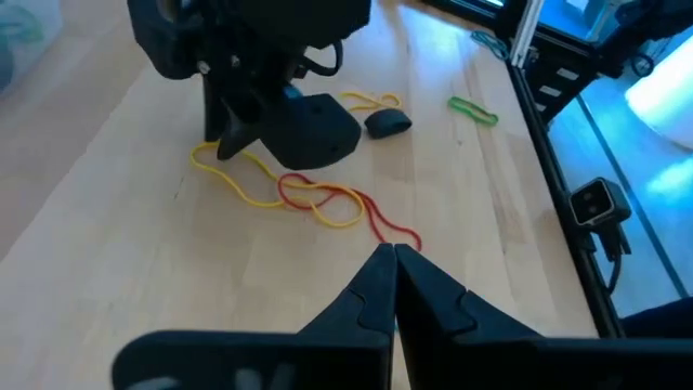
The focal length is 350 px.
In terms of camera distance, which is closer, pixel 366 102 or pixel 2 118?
pixel 2 118

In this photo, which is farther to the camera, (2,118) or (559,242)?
(559,242)

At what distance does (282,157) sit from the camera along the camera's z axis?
222 mm

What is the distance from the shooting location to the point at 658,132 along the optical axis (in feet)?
8.602

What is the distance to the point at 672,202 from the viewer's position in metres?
2.165

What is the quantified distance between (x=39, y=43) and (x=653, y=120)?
3.507 meters

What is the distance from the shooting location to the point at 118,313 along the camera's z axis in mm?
213

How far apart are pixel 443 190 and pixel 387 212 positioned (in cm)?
7.9

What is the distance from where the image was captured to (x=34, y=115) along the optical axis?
10.59 inches

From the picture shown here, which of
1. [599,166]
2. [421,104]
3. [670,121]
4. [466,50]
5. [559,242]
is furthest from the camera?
[670,121]

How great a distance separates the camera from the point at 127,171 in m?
0.267

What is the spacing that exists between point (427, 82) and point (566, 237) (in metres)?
0.259

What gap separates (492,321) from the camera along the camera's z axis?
61 mm

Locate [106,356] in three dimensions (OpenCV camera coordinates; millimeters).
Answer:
(-140, 91, 199)

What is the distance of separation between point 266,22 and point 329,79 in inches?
10.39

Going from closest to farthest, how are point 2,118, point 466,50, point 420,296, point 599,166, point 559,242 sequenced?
point 420,296
point 2,118
point 559,242
point 466,50
point 599,166

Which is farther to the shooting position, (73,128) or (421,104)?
(421,104)

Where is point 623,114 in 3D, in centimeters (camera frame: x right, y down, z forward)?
(212.3, -65.7, 269.2)

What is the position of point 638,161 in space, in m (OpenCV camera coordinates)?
(1.932, -0.247, 2.321)

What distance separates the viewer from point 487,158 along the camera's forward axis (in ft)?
1.388

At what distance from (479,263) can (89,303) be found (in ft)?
0.990

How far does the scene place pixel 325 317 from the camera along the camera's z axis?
0.062 metres

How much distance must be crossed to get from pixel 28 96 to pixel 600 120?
306.9 centimetres
